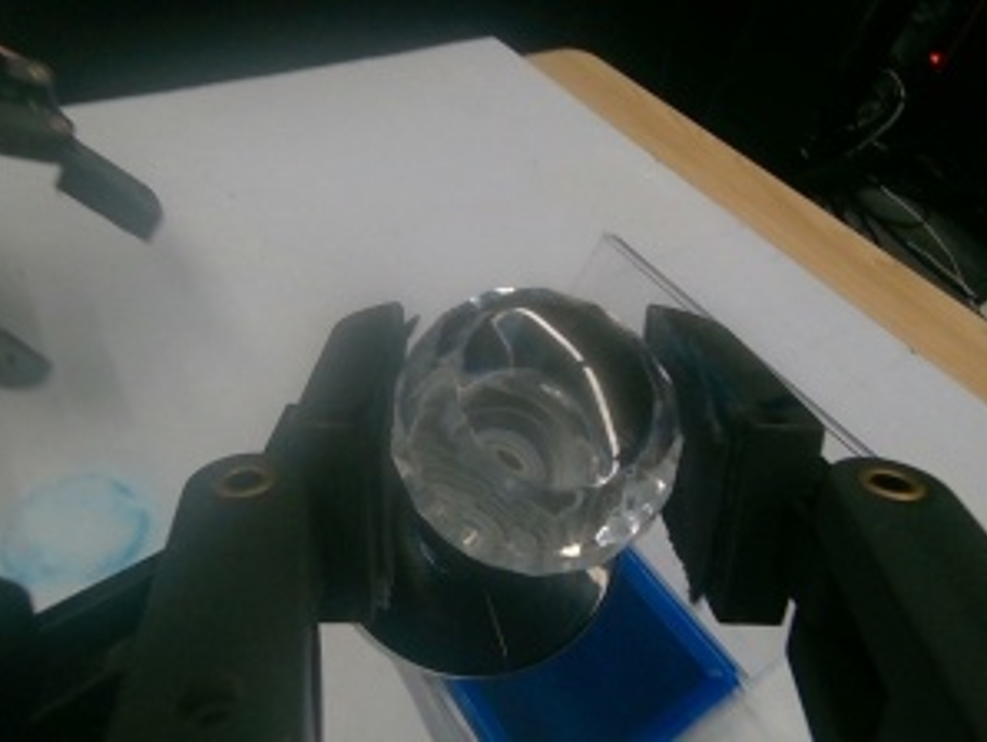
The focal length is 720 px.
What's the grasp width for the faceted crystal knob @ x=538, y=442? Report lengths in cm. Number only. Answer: 3.5
